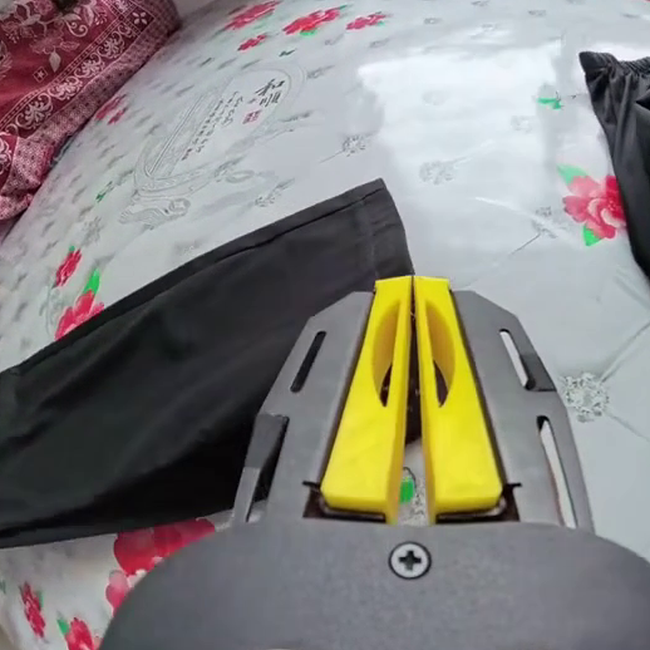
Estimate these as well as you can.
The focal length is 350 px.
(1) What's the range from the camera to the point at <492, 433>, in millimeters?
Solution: In this image, the depth of the point at <492, 433> is roughly 66 mm.
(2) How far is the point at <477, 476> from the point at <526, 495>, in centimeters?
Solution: Between the point at <477, 476> and the point at <526, 495>, the distance is 1.0 cm.
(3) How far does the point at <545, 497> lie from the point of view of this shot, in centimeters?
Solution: Measured from the camera, the point at <545, 497> is 5.3 cm away.
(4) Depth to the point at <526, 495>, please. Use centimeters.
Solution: The camera is separated from the point at <526, 495> by 5.4 cm.
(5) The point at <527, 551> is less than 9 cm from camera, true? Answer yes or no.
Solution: Yes
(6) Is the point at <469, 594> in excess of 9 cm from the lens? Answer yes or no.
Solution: No
